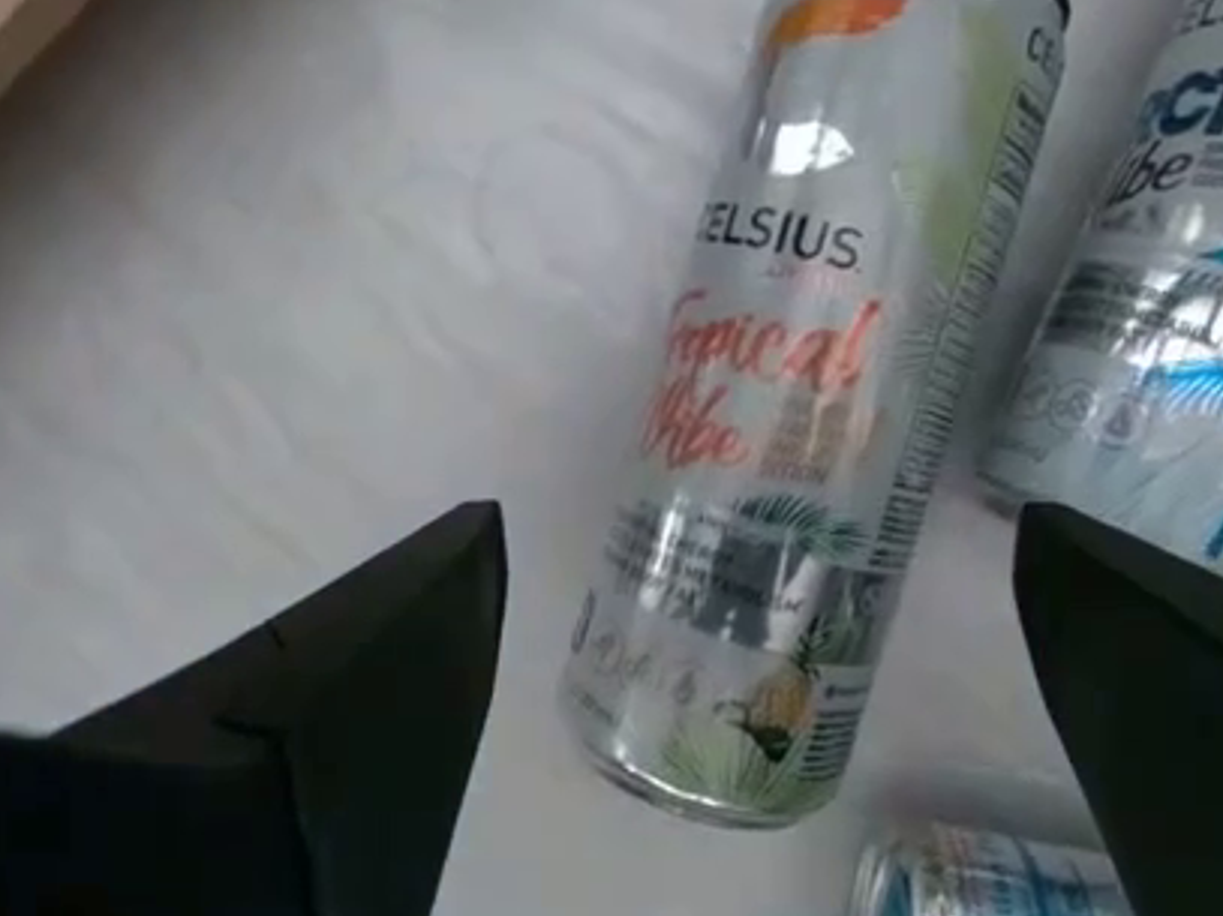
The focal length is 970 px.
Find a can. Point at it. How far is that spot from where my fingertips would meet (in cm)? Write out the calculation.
Where the fingertips would meet: at (778, 554), depth ≈ 10.9 cm
Can: at (869, 190), depth ≈ 17.2 cm
Forward = object depth − fingertip depth = 17.2 − 10.9 = 6.3 cm
Right of the fingertips ≈ 2.2 cm
Down from the fingertips ≈ -5.4 cm
Distance = √(forward² + right² + down²) = √(6.3² + 2.2² + (-5.4)²) = 8.6 cm
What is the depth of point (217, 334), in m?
0.23
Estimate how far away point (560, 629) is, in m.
0.23
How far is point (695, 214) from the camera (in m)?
0.23
